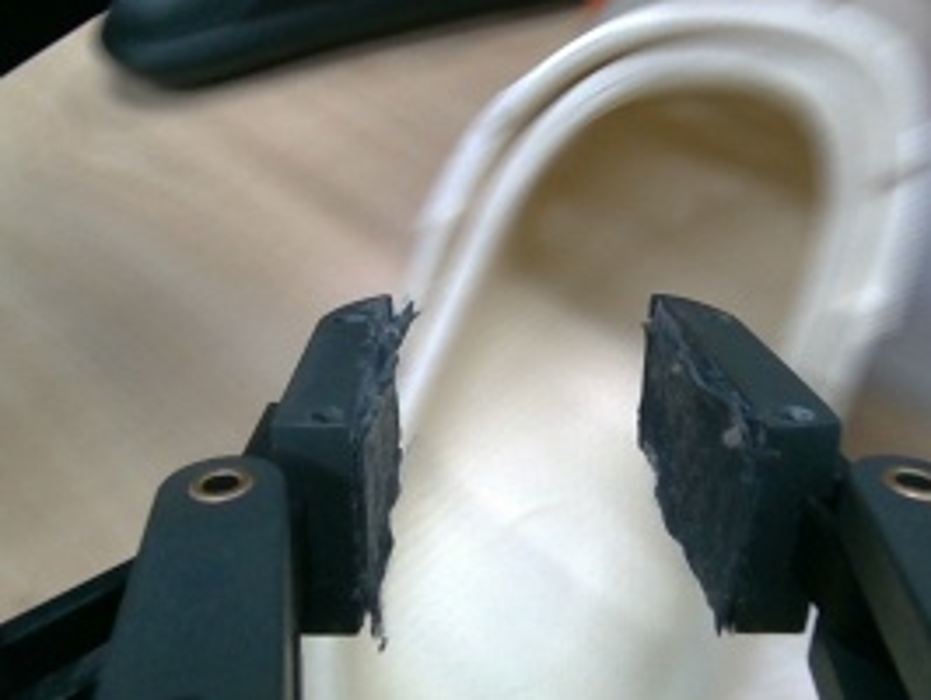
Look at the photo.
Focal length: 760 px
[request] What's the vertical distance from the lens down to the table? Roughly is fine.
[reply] 190 millimeters.
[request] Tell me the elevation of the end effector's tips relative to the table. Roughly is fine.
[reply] 96 millimeters.
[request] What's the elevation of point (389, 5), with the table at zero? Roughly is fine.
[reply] 17 millimeters.
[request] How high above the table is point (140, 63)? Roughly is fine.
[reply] 19 millimeters.
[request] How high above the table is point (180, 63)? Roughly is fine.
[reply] 17 millimeters.
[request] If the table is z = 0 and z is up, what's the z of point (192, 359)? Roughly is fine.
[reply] 0 millimeters.
